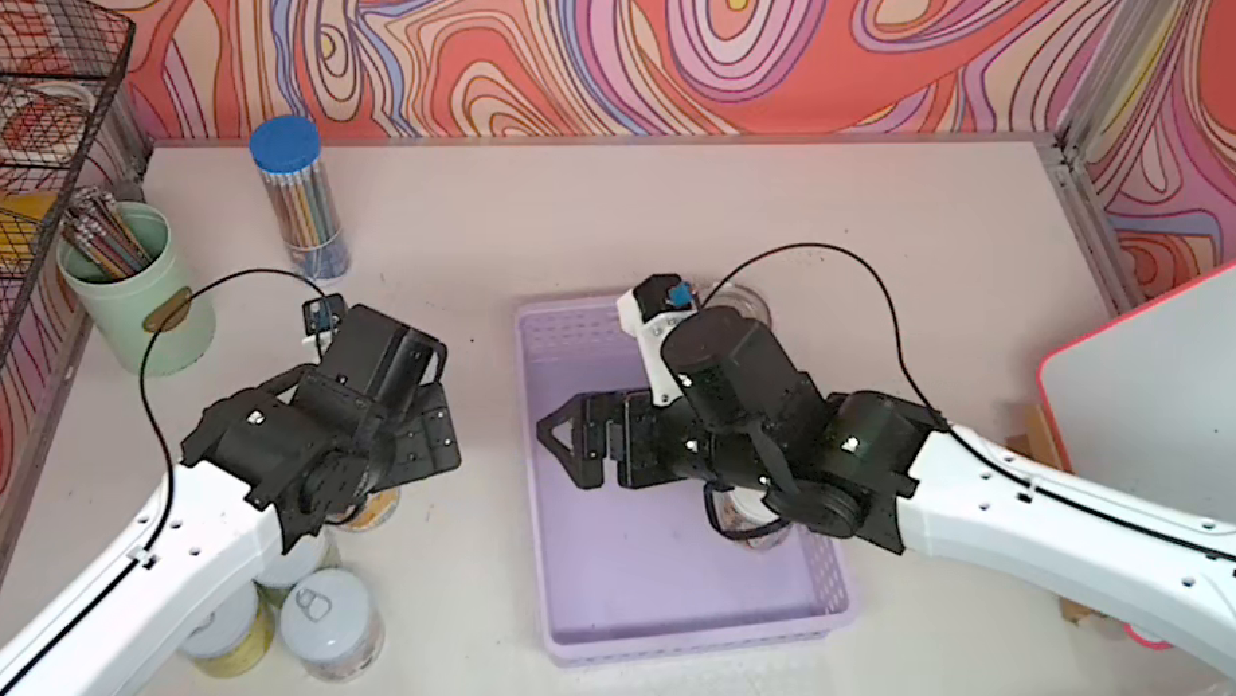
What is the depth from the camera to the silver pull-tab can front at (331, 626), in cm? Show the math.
Edge pixels: (285, 649), (377, 604)
Physical span ≈ 8.2 cm
Span in pixels = √((377 − 285)² + (649 − 604)²) = 102 px
Focal length ≈ 980 px
Depth = focal length × physical span / span in pixels = 980 × 8.2 / 102 = 78.8 cm
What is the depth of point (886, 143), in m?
1.26
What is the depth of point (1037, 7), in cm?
112.6
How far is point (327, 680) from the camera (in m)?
0.83
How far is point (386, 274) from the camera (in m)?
1.09
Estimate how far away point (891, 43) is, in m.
1.16
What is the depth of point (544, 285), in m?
1.10
